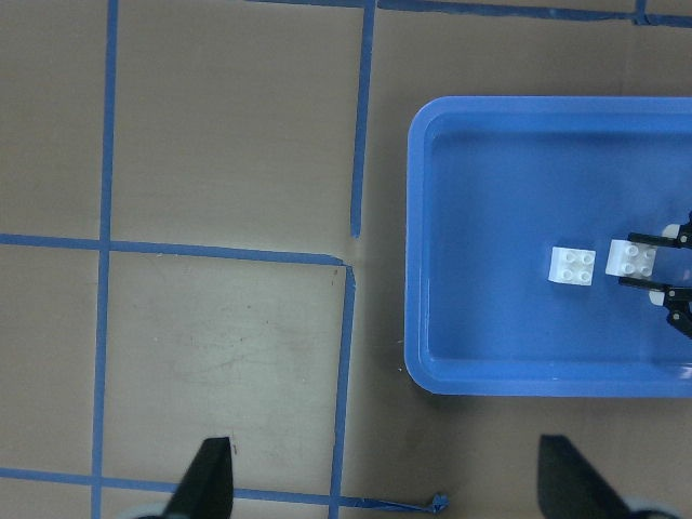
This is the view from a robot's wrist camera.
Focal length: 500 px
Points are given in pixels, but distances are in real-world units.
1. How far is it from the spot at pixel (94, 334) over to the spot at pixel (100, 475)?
Approximately 145 mm.
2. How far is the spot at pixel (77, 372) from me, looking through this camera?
Somewhere near 497 mm.
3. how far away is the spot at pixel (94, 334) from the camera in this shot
About 494 mm from the camera.
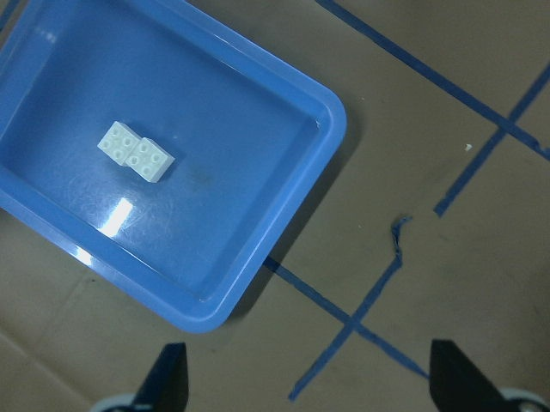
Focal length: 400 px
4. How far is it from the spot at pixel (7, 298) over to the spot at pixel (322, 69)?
Approximately 414 mm.
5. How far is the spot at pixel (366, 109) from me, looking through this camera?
Somewhere near 382 mm.
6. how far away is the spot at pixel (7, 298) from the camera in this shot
About 431 mm from the camera.
